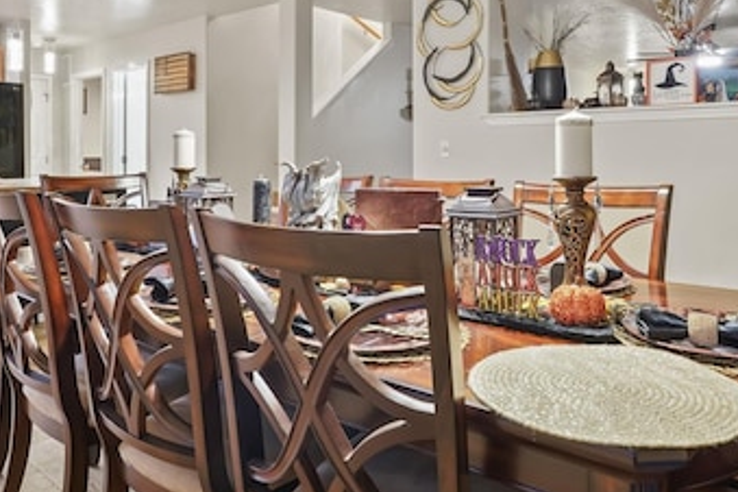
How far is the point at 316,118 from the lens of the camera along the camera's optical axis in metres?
5.84

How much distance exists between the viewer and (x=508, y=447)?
99 cm

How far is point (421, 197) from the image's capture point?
1796mm

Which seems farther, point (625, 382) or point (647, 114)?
point (647, 114)

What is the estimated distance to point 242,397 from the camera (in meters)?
1.15

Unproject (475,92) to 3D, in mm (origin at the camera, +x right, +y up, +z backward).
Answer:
(690, 1003, -4115)

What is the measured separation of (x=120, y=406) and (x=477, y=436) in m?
0.76

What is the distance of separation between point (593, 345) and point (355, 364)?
0.54 meters

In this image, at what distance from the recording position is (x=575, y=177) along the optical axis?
1.48 m

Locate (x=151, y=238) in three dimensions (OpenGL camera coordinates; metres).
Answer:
(-0.37, 0.02, -1.09)

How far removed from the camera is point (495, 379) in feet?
3.24

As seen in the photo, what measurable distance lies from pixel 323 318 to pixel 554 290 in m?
0.78

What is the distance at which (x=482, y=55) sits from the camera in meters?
4.03

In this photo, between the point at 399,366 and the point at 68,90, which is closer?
the point at 399,366

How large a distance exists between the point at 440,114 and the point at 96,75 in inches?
203

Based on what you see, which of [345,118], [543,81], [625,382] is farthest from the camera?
[345,118]

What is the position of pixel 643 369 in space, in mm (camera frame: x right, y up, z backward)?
(419, -182, -1024)

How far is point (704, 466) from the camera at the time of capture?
3.10 ft

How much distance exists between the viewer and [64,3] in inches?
215

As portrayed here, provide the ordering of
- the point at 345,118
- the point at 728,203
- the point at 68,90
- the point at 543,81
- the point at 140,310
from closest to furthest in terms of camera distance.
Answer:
the point at 140,310, the point at 728,203, the point at 543,81, the point at 345,118, the point at 68,90

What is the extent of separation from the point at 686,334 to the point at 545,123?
2866 mm

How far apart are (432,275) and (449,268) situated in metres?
0.02
